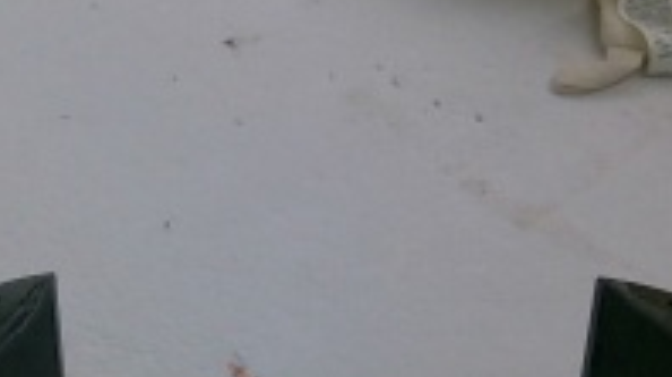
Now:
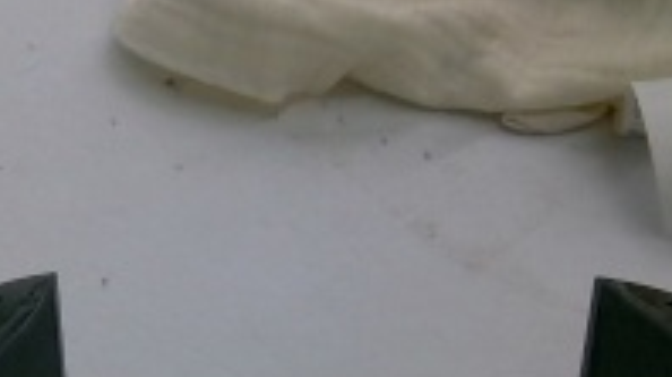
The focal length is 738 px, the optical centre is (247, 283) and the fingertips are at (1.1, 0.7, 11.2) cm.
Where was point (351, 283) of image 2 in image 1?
[403, 235]
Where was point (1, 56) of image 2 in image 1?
[66, 13]
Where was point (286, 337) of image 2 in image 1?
[340, 282]
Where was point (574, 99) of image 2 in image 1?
[626, 62]
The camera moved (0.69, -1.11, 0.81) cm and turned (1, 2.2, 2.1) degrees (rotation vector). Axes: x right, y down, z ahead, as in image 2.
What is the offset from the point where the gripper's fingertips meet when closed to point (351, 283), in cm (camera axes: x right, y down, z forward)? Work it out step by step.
In image 1: (403, 235)
Lens distortion: small
With the camera's turn undone = (403, 235) rotated by (-1, -2.2, -2.1) degrees = (372, 243)
Shift in y = 243 − 283 = -40 px
Pixels from centre = 243 − 283 = -40 px
Depth = (focal length × move down − pixels from centre × move ahead) ÷ shift = (738 × (-1.11) − (-40) × 0.81) ÷ (-40) = (-819.18 − (-32.4)) ÷ (-40) = -786.78 ÷ (-40) = 19.7 cm
Right of the camera = (x − centre x) × depth ÷ focal length = (351 − 247) × 19.7 ÷ 738 = 2.8 cm
Down from the camera = (y − centre y) × depth ÷ focal length = (283 − 283) × 19.7 ÷ 738 = 0.0 cm
From the fingertips = (right, down, depth) − fingertips = (2.8, 0.0, 19.7) − (1.1, 0.7, 11.2) = (1.7, -0.7, 8.5) cm
Would the fingertips close on that exact spot? no
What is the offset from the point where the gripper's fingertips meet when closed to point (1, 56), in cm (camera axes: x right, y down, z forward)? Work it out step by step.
In image 1: (66, 13)
Lens distortion: small
With the camera's turn undone = (66, 13) rotated by (-1, -2.2, -2.1) degrees = (27, 32)
Shift in x = 27 − 1 = 26 px
Pixels from centre = 27 − 247 = -220 px
Depth = (focal length × move right − pixels from centre × move ahead) ÷ shift = (738 × 0.69 − (-220) × 0.81) ÷ 26 = (509.22 − (-178.2)) ÷ 26 = 687.42 ÷ 26 = 26.4 cm
Right of the camera = (x − centre x) × depth ÷ focal length = (1 − 247) × 26.4 ÷ 738 = -8.8 cm
Down from the camera = (y − centre y) × depth ÷ focal length = (56 − 283) × 26.4 ÷ 738 = -8.1 cm
From the fingertips = (right, down, depth) − fingertips = (-8.8, -8.1, 26.4) − (1.1, 0.7, 11.2) = (-9.9, -8.8, 15.2) cm
Would the fingertips close on that exact spot? no
